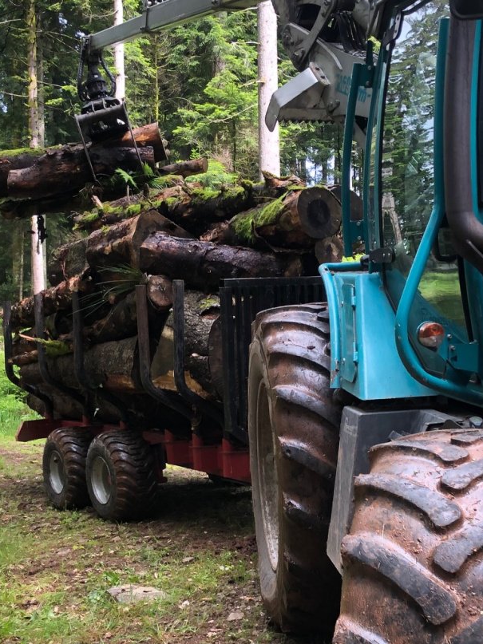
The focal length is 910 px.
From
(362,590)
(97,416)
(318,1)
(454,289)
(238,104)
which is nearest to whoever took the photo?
(362,590)

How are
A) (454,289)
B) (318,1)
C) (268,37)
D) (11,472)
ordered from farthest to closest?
(268,37) → (11,472) → (318,1) → (454,289)

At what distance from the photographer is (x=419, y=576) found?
2.06 metres

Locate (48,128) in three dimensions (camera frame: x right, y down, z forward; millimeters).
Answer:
(-6068, -6027, 29372)

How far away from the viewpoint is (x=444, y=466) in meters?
2.37

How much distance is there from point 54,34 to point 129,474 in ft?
66.7

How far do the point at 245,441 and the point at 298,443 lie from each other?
2.56m

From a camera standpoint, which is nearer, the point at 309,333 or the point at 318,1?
the point at 309,333

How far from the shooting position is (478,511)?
2.16m

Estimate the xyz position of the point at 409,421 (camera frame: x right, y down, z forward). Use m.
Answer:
(0.68, 0.41, 3.66)

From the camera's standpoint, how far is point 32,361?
1001cm

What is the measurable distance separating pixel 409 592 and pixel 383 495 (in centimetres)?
34

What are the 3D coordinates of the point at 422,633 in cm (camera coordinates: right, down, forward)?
(41, 70, 200)

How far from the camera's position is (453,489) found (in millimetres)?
2242

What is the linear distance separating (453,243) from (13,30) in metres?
24.6

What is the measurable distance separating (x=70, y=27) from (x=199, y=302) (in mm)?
21427

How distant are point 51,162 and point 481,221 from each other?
7272 mm

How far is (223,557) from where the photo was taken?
635 cm

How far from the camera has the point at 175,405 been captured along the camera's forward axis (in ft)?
23.7

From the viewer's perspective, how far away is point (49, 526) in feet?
26.2

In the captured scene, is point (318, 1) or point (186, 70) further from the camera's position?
point (186, 70)

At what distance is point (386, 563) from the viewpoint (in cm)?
212

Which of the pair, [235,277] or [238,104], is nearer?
[235,277]
